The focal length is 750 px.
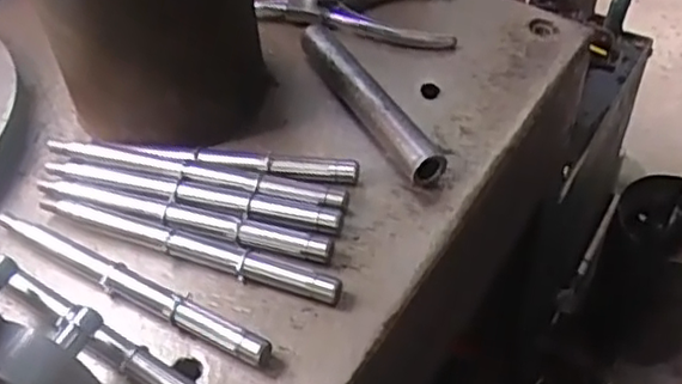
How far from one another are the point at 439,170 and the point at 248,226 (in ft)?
0.35

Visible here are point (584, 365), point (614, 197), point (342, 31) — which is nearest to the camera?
point (342, 31)

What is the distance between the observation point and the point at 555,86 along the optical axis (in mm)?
458

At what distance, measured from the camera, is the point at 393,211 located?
388 mm

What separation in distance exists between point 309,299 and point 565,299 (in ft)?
1.88

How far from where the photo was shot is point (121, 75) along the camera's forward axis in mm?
388

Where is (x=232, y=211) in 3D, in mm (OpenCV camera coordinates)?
(-54, 10, 378)

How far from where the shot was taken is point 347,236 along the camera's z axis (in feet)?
1.24

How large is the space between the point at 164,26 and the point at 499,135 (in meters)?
0.19

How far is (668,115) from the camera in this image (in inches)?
43.11

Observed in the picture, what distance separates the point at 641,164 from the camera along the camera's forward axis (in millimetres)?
1001

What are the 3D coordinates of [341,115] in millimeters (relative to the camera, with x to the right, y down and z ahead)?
(1, -45, 437)

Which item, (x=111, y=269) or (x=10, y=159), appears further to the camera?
(x=10, y=159)

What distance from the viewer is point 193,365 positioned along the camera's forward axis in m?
0.33

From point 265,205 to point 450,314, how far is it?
0.569 feet

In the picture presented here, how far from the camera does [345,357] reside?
33.0 cm

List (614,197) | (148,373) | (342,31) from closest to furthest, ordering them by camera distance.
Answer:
(148,373) < (342,31) < (614,197)

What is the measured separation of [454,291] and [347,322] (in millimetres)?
165

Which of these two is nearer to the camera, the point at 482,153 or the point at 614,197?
the point at 482,153

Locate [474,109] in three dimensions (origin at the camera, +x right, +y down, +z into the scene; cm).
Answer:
(8.0, -4.9, 44.3)

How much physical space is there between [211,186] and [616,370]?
59.1 cm

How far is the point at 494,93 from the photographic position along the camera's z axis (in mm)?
453

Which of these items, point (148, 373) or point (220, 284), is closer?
point (148, 373)
